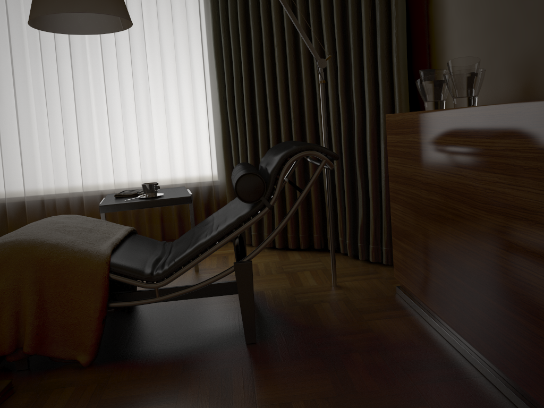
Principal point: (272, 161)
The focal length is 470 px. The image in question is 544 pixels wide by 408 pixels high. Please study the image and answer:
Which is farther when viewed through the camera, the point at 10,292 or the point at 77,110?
the point at 77,110

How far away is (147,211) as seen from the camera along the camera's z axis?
365cm

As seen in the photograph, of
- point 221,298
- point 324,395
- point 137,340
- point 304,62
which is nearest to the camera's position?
point 324,395

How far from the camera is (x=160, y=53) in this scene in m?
3.58

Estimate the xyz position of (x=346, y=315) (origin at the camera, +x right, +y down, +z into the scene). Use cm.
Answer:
(34, 70, 214)

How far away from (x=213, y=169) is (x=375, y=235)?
4.71ft

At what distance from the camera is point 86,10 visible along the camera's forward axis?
1.98 metres

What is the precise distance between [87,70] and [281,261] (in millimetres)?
2038

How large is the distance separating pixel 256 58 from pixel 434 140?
1.79 meters

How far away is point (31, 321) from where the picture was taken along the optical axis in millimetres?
1784

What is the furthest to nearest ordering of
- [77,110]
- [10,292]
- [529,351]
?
[77,110] > [10,292] > [529,351]

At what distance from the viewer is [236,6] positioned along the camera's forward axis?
3.38m

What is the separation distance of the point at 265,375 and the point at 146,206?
1.26 metres

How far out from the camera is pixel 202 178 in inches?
145

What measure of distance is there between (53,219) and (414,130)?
1704 mm

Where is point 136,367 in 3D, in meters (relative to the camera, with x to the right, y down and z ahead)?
(-0.52, 0.79, 1.79)

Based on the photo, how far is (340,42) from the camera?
2885mm

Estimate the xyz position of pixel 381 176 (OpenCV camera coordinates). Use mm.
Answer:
(656, 89, 2818)

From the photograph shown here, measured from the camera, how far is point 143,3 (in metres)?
3.58

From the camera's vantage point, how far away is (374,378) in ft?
5.25

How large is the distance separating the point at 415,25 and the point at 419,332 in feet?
5.77

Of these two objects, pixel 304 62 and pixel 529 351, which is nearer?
pixel 529 351
